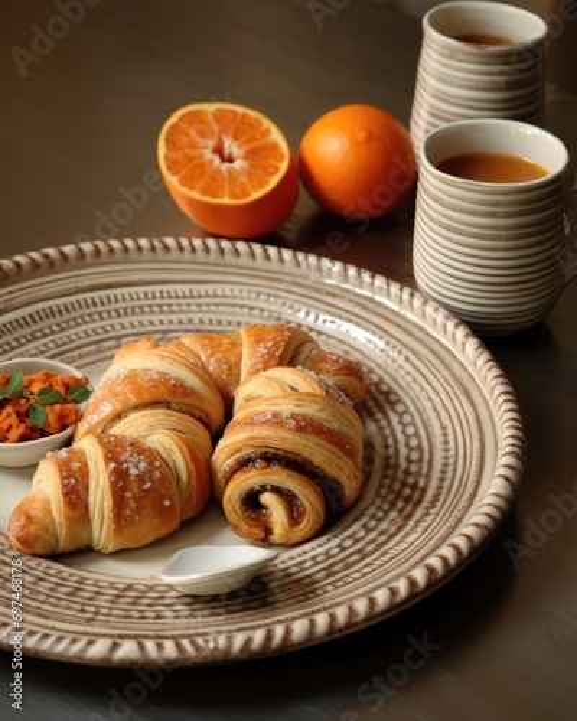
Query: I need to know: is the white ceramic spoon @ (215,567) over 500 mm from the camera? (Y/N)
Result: Y
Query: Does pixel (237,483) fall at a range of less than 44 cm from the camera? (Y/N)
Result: N
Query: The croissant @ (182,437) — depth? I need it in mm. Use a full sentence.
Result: The distance from the camera to the croissant @ (182,437) is 842 mm.
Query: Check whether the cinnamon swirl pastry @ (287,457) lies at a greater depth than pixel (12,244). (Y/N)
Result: N
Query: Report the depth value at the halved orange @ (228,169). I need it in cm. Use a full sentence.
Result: The distance from the camera to the halved orange @ (228,169) is 102.1 cm.
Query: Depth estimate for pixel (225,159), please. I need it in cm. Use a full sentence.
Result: In this image, the depth of pixel (225,159) is roughly 103.4 cm.
